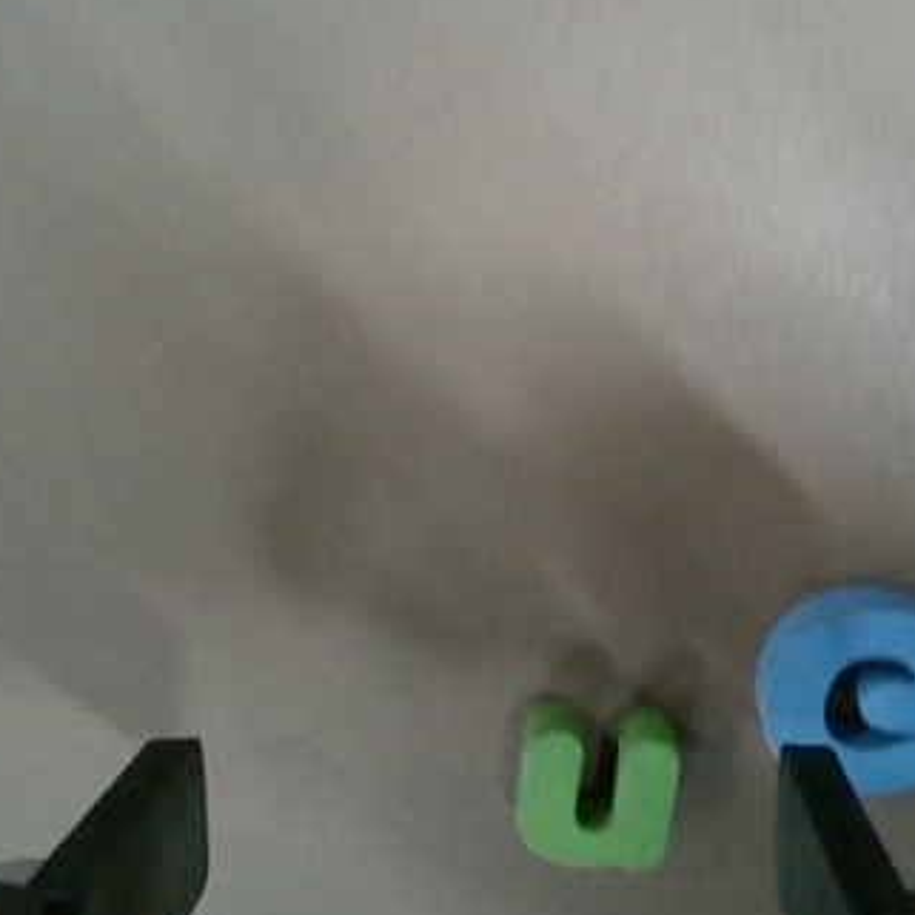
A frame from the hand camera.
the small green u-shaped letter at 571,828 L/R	right
